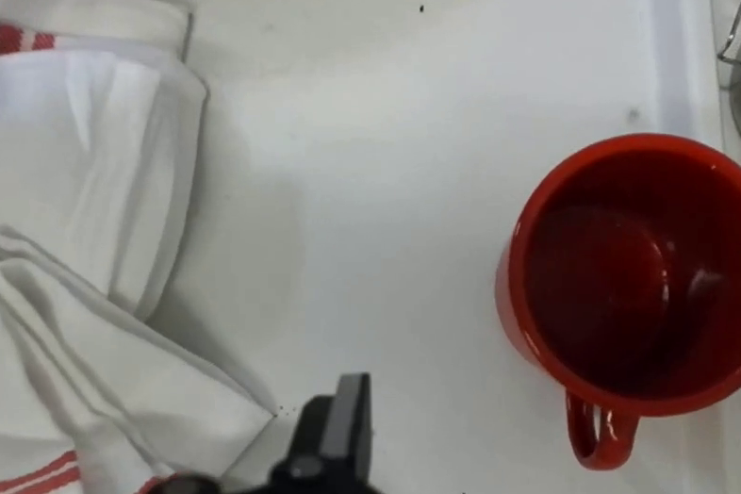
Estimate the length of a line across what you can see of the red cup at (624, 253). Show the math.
Real span ≈ 9.0 cm
Opposite edges: (564, 160), (719, 400)
Span in pixels = √((719 − 564)² + (400 − 160)²) = 286 px
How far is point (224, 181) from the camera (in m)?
0.303
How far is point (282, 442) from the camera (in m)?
0.298
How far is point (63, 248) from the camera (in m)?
0.262
